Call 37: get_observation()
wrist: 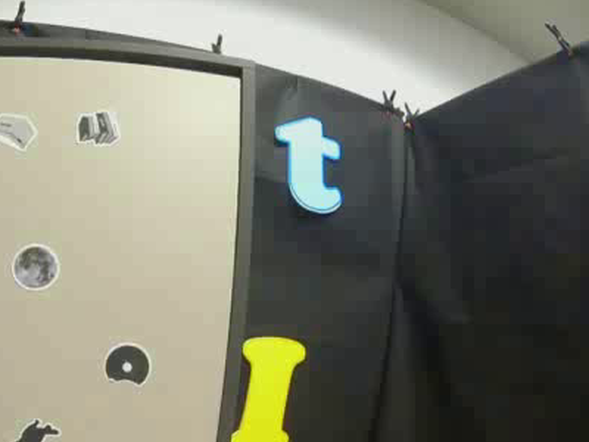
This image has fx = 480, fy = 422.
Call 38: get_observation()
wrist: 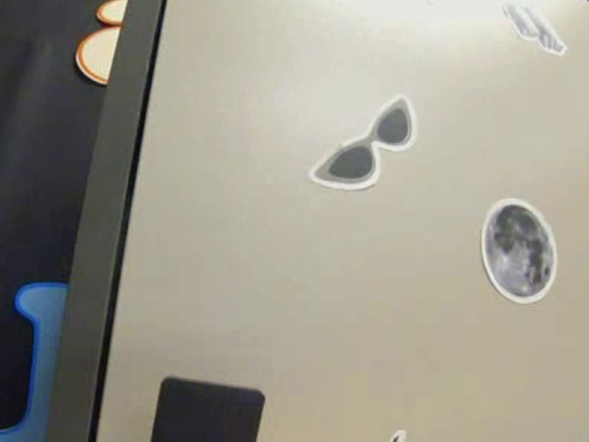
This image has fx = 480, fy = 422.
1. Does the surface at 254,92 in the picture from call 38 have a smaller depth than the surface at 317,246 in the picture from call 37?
yes
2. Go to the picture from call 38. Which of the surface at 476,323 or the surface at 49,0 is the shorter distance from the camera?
the surface at 476,323
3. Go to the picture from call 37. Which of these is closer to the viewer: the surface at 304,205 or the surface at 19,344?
the surface at 19,344
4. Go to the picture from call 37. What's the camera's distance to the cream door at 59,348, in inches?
approximately 15.2in
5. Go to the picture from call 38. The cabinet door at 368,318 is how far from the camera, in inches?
approximately 6.8in
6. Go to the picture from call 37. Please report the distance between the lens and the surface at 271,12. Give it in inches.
approximately 68.4in
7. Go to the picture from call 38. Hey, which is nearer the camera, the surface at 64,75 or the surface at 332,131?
the surface at 332,131
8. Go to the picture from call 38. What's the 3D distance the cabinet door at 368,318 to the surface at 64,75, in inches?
approximately 25.2in
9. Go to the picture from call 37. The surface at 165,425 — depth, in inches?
approximately 16.3in
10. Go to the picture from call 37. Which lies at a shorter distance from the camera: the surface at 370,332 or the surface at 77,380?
the surface at 77,380
